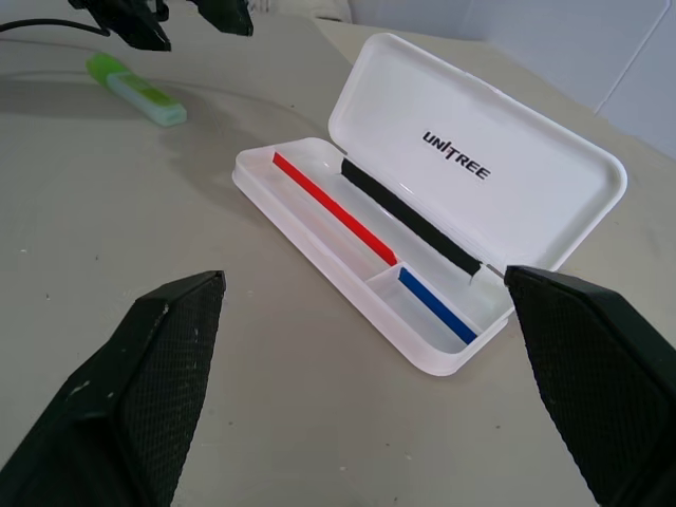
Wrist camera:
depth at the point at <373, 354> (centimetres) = 21.3
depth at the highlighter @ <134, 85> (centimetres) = 35.4
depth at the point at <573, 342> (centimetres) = 7.5
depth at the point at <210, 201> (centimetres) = 27.9
